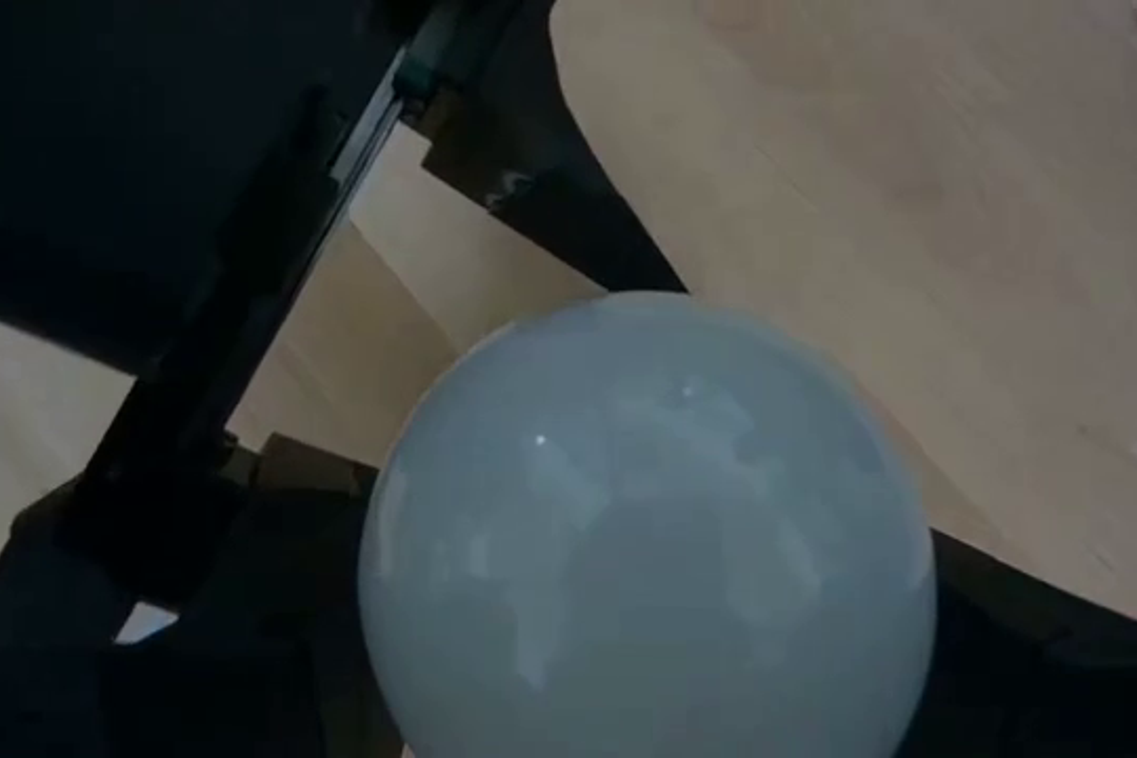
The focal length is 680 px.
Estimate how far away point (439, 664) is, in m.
0.064
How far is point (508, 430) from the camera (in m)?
0.065
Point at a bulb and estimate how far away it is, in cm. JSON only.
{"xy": [647, 582], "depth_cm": 6.0}
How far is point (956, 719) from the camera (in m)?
0.067
